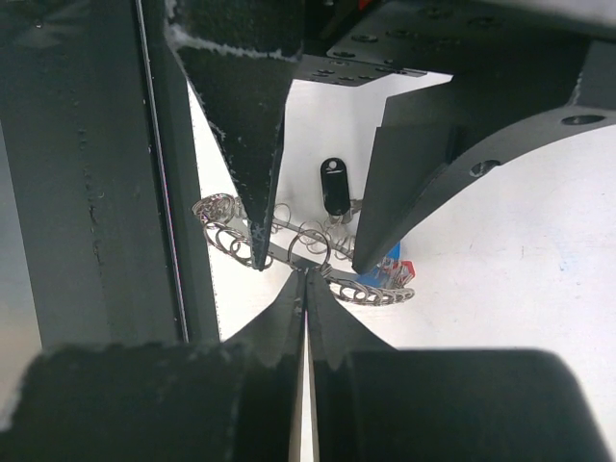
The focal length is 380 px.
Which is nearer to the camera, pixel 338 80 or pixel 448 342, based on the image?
pixel 338 80

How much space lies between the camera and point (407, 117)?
14.2 cm

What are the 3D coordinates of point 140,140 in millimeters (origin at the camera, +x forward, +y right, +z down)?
(319, -144, -82)

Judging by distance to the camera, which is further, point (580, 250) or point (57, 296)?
point (57, 296)

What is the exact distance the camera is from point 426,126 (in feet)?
0.412

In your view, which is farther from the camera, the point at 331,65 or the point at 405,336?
the point at 405,336

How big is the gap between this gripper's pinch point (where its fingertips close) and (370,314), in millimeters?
194

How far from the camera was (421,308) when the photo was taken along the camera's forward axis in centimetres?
32.5

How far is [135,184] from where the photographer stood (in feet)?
1.061

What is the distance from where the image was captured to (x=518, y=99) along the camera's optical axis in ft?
0.289

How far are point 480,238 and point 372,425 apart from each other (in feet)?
1.042

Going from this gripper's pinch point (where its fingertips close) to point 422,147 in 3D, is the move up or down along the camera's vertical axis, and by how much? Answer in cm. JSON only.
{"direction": "up", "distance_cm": 4.7}

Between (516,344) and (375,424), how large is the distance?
0.352 metres

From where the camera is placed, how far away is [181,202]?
1.074 ft

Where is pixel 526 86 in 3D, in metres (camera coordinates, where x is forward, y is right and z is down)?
(0.086, 0.050, -0.035)

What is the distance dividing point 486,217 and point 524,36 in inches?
10.21

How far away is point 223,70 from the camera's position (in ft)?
0.221

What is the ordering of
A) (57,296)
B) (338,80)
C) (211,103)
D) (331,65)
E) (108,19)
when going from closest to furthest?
(211,103) < (331,65) < (338,80) < (108,19) < (57,296)

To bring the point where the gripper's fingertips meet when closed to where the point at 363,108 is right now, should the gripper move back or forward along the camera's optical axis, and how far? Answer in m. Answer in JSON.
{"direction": "forward", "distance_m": 0.157}

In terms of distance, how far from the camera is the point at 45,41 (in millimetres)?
309

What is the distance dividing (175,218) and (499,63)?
0.946 ft

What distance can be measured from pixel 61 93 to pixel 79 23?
59mm

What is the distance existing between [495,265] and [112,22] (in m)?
0.378

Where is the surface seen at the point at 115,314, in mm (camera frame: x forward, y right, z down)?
(339, -175, 71)

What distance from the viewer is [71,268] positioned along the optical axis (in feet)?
1.098

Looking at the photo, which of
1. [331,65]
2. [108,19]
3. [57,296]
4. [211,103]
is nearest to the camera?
[211,103]

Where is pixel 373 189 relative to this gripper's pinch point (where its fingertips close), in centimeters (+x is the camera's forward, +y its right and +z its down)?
(1.4, 3.0, -3.8)
